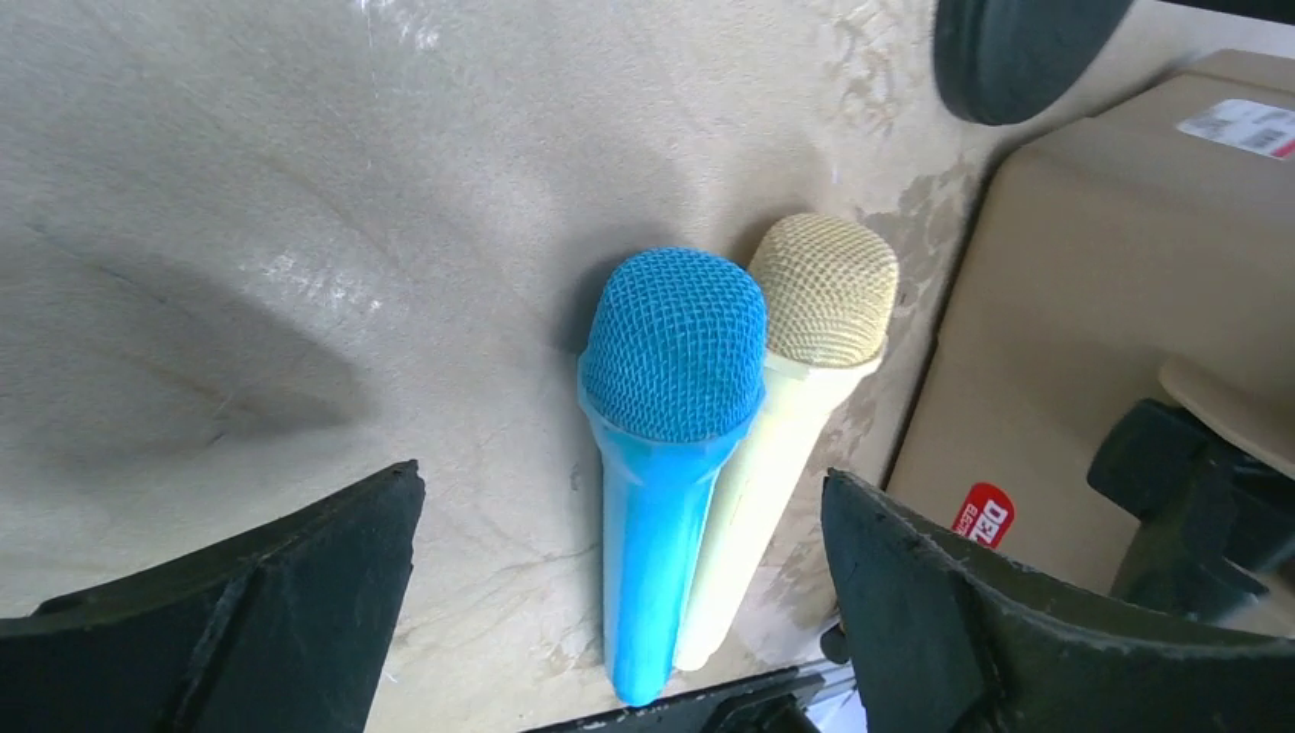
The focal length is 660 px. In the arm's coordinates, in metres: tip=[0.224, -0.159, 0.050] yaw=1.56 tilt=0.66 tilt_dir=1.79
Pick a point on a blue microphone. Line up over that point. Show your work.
Blue microphone: at (672, 397)
Going straight down, the gripper lands at: (521, 371)
Gap right in the picture ≈ 0.019 m
Gap up in the picture ≈ 0.010 m, after correcting for the viewing angle (in raw pixels, the point is below the landing spot)
Picture right, in the arm's axes = (cos(yaw), sin(yaw)) = (cos(1.56), sin(1.56)) = (0.011, 1.000)
Picture up, in the arm's axes = (-sin(yaw), cos(yaw)) = (-1.000, 0.011)
Move = gap right · picture right + gap up · picture up = 0.019 · (0.011, 1.000) + 0.010 · (-1.000, 0.011) = (-0.010, 0.019) m
Goal = tip + move = (0.224, -0.159) + (-0.010, 0.019) = (0.214, -0.140) m
Length of the move = √((-0.010)² + 0.019²) = 0.021 m
Lined up to begin with (within 0.02 m)? 0.021 ≥ 0.02, so no
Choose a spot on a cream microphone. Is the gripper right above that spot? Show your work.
Cream microphone: at (819, 327)
Going straight down, the gripper lands at: (521, 371)
Gap right in the picture ≈ 0.071 m
Gap up in the picture ≈ 0.008 m
Picture right, in the arm's axes = (cos(yaw), sin(yaw)) = (cos(1.56), sin(1.56)) = (0.011, 1.000)
Picture up, in the arm's axes = (-sin(yaw), cos(yaw)) = (-1.000, 0.011)
Move = gap right · picture right + gap up · picture up = 0.071 · (0.011, 1.000) + 0.008 · (-1.000, 0.011) = (-0.007, 0.071) m
Goal = tip + move = (0.224, -0.159) + (-0.007, 0.071) = (0.217, -0.088) m
Length of the move = √((-0.007)² + 0.071²) = 0.071 m
Lined up (within 0.02 m)? 0.071 ≥ 0.02, so no
